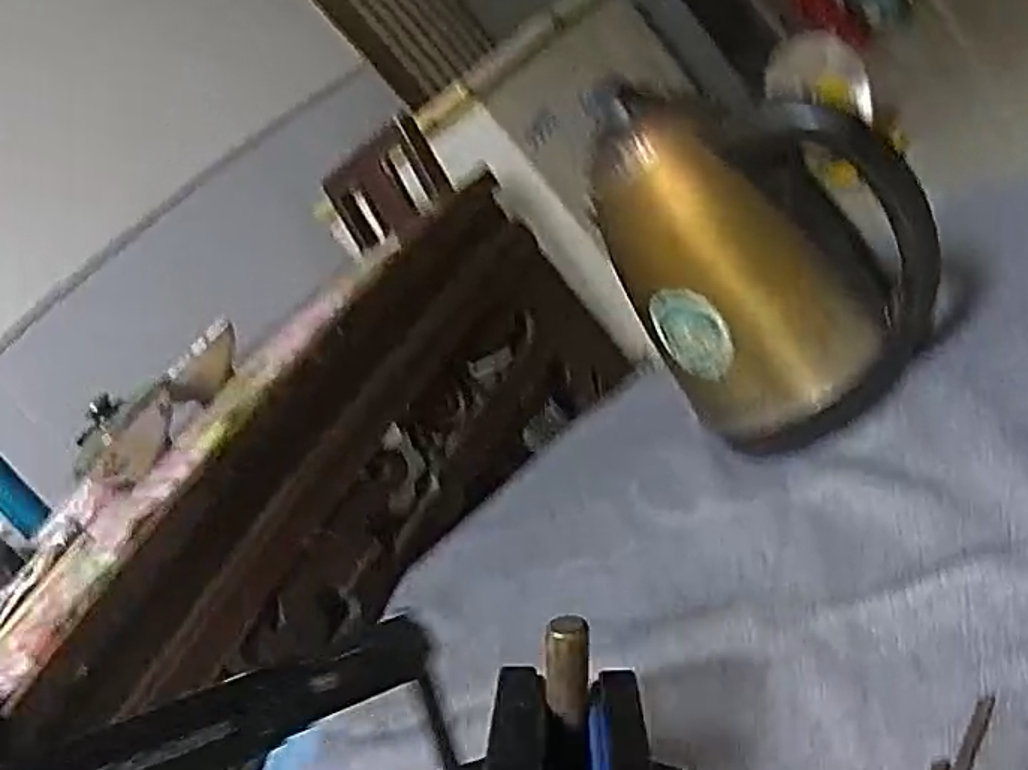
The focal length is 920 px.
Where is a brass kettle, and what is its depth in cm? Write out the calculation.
Position in the image: (783, 340)
Edges: (714, 119), (861, 414)
Apparent size = sqrt((861 - 714)^2 + (414 - 119)^2) = 330 px
Real size ≈ 19.4 cm
Depth = focal length * real size / apparent size = 920 * 19.4 / 330 = 54.1 cm
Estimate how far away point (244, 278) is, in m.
2.031
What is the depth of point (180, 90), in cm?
202.8
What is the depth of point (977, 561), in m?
0.389
